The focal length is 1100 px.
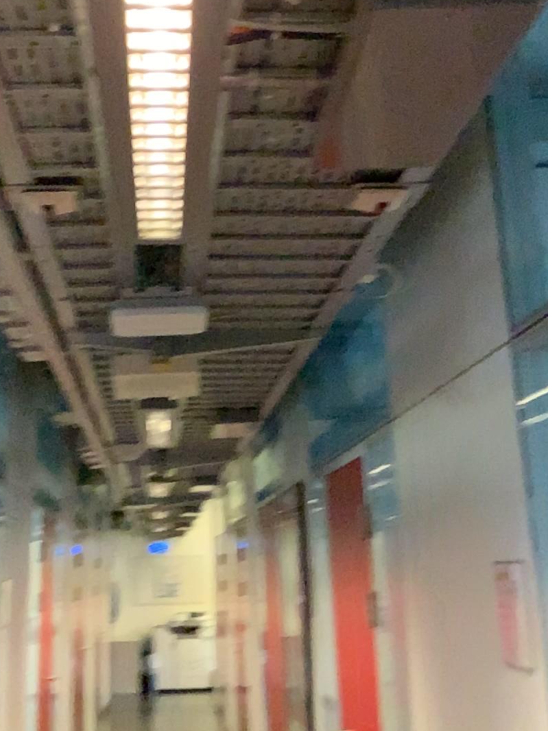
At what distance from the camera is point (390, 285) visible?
3.41 metres

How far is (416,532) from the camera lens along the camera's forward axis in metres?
3.42

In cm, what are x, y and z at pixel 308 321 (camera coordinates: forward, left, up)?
(295, -9, 12)

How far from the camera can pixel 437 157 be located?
5.45 ft

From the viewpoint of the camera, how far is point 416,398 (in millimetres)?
3308

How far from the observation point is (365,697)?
4.42 metres

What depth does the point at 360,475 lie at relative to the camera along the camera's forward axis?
437 cm

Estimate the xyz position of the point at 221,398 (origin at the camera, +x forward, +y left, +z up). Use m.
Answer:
(4.02, 0.19, -0.12)

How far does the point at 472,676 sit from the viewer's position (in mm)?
2819

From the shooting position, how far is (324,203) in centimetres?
202

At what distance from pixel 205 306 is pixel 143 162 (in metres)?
1.09

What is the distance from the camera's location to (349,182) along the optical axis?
1.90 meters

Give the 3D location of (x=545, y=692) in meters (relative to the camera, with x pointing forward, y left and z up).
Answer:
(2.26, -0.53, -0.63)
